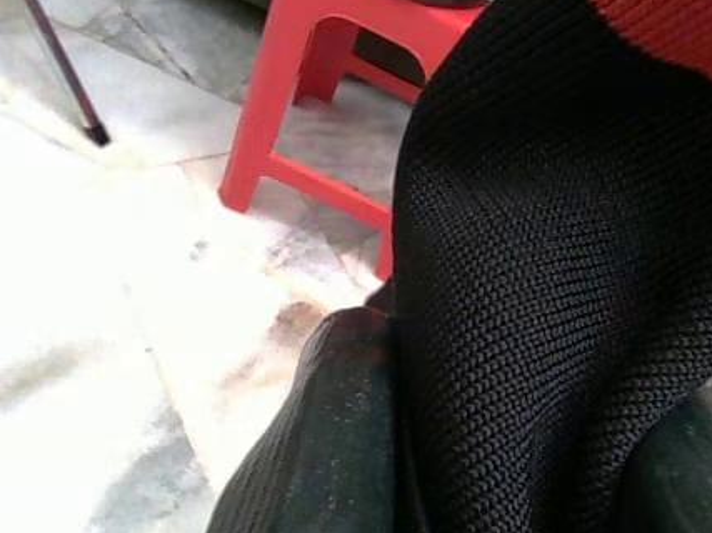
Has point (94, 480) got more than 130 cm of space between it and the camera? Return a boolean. false
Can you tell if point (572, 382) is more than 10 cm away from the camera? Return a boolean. false
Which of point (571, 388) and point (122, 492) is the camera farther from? point (122, 492)
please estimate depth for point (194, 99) ~117.1 cm
